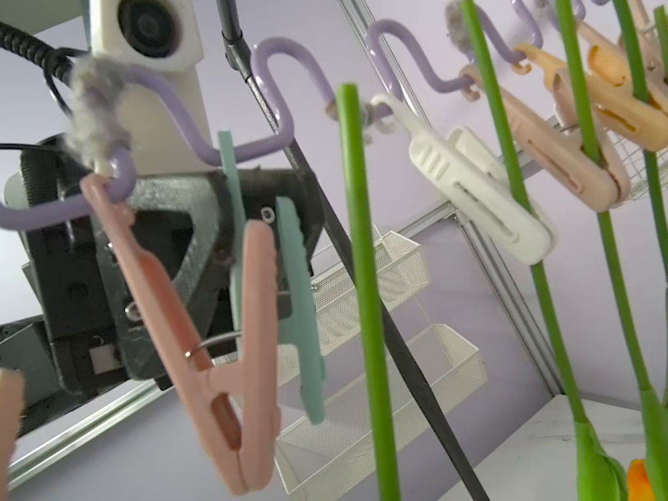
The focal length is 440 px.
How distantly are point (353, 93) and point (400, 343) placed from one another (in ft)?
1.222

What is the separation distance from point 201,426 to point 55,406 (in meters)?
0.198

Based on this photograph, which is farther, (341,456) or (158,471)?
(158,471)

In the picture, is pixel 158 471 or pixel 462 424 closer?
pixel 158 471

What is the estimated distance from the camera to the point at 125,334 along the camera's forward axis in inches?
6.15

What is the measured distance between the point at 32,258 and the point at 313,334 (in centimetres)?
10.4

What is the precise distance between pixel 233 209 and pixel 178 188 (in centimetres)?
2.0

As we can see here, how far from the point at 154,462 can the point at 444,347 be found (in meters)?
0.479

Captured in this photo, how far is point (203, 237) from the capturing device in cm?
12.0

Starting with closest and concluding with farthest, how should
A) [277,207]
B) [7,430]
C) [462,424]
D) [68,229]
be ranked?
[7,430]
[277,207]
[68,229]
[462,424]

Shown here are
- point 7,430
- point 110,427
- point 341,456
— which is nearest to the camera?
point 7,430

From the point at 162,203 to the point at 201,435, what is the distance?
6.3 cm

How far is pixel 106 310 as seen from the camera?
0.558 feet

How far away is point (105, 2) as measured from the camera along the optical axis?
176 mm

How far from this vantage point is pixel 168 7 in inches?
7.41

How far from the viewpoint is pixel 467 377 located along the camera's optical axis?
0.616m

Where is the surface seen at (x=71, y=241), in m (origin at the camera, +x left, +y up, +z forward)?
(0.088, 0.002, 0.164)

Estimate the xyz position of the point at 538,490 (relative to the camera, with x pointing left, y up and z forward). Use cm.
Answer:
(-28.4, -31.0, 55.0)

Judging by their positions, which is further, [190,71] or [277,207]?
[190,71]

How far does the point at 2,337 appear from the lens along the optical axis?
0.260 m

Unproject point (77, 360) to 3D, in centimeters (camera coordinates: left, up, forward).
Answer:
(9.0, -3.7, 16.7)

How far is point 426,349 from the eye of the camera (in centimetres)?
71.9

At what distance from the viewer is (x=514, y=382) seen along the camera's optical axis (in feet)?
2.550
